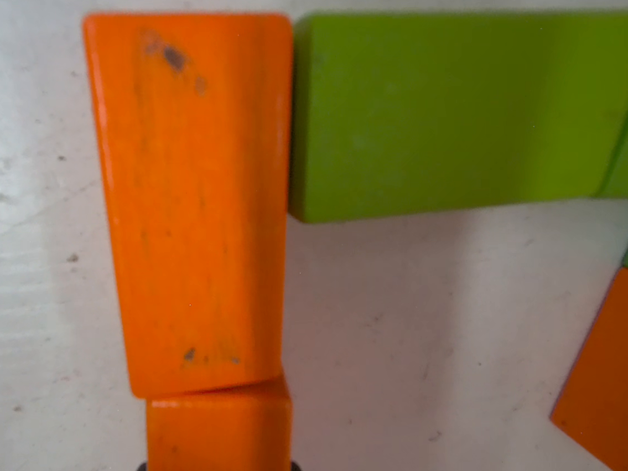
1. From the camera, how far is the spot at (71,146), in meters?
About 0.073 meters.
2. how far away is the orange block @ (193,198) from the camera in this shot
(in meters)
About 0.057 meters.
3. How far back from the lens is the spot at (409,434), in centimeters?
About 13.9 centimeters.
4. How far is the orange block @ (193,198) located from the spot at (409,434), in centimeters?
About 12.1 centimeters.
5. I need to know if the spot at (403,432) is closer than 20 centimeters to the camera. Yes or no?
Yes.
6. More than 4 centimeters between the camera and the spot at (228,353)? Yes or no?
Yes.
